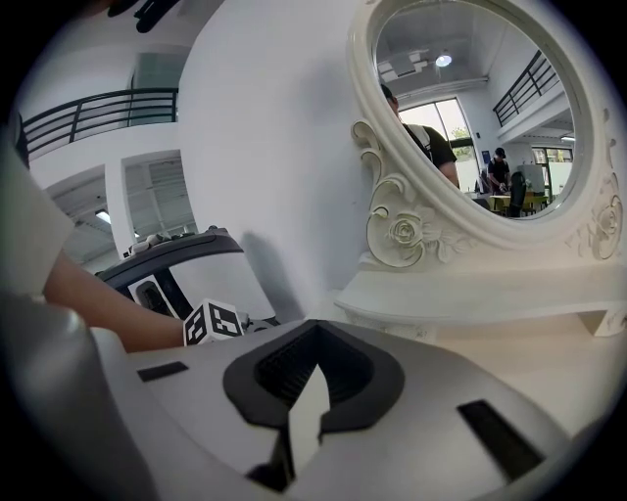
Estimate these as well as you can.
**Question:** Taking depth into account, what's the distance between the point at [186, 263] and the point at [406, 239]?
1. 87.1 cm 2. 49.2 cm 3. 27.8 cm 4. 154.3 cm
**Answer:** 2. 49.2 cm

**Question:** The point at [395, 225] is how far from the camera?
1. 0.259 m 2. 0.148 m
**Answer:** 1. 0.259 m

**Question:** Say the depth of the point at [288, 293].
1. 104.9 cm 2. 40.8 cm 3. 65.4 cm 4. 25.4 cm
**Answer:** 3. 65.4 cm

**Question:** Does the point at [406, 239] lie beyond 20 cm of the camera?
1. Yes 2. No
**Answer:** 1. Yes

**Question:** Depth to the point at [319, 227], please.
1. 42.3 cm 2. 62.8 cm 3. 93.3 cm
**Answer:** 1. 42.3 cm

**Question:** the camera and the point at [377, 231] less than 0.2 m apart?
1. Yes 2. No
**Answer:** 2. No

